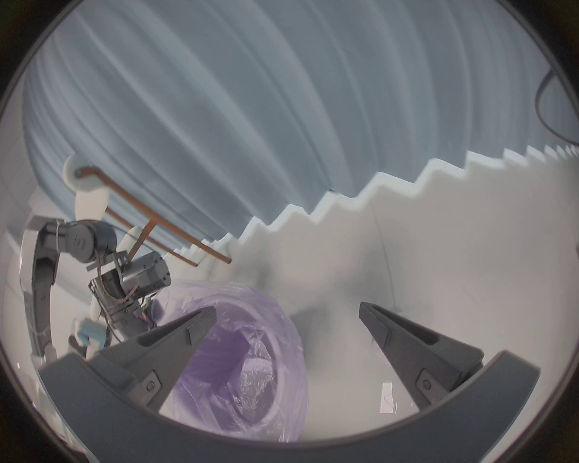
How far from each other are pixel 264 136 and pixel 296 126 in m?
0.11

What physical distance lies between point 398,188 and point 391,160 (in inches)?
3.90

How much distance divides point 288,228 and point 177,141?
561 millimetres

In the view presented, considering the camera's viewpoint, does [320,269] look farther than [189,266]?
No

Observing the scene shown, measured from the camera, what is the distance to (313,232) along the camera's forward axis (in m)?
0.55

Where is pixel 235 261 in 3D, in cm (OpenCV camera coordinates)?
(-24.5, 13.5, 68.9)

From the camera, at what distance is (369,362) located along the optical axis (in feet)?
0.82

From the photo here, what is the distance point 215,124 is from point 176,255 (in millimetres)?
740

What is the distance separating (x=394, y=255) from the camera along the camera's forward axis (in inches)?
14.20

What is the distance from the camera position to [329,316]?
36.1 cm

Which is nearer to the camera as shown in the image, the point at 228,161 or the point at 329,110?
the point at 329,110

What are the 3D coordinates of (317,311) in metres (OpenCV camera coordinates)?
(0.076, 0.212, 0.384)

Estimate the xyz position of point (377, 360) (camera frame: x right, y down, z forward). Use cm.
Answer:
(18.9, 27.4, 24.6)

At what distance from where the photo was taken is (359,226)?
1.529 feet

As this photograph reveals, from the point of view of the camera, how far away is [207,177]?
0.57 m

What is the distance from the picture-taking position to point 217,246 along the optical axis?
33.86 inches

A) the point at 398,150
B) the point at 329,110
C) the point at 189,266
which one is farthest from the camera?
the point at 189,266

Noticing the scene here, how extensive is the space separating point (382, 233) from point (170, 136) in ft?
2.65

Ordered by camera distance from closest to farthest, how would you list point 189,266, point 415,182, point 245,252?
1. point 415,182
2. point 245,252
3. point 189,266

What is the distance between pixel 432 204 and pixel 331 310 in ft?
1.41

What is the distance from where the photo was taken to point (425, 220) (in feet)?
1.16

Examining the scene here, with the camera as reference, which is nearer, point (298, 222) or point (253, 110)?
point (253, 110)

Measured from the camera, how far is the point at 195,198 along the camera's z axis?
566 millimetres
